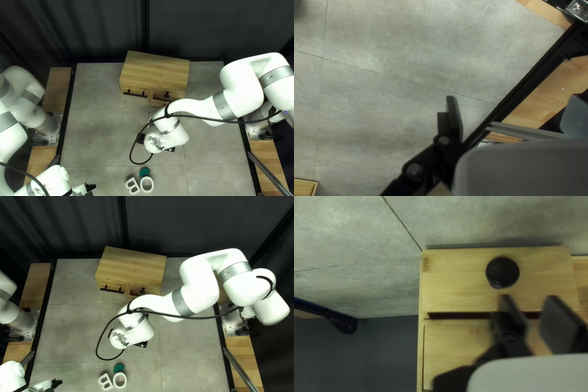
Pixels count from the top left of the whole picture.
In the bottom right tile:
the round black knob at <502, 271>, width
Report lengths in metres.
about 0.033 metres
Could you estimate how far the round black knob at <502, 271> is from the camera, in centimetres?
about 22.4 centimetres
